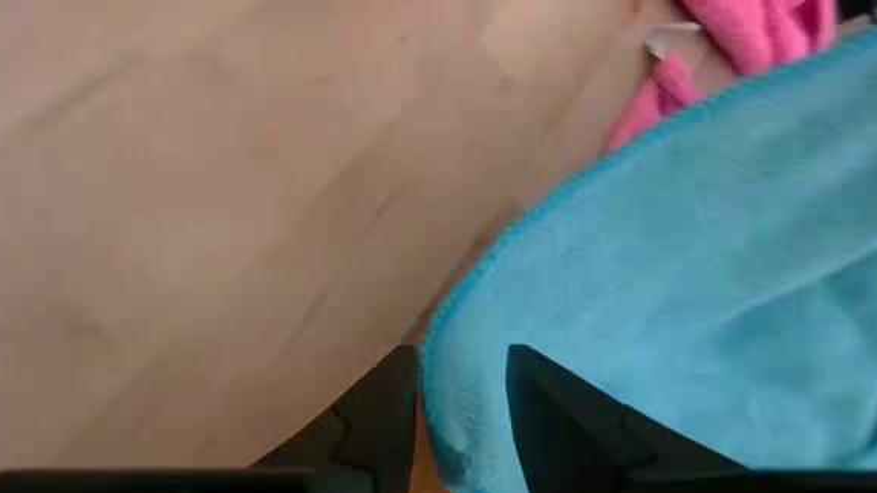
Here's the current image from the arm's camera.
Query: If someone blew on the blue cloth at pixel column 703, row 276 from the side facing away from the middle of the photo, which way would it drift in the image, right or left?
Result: Left
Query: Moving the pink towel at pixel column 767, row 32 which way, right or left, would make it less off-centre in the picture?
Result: Left
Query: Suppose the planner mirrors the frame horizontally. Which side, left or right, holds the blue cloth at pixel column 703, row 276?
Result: Left
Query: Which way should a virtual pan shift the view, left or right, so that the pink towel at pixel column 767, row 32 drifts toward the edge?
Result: Left
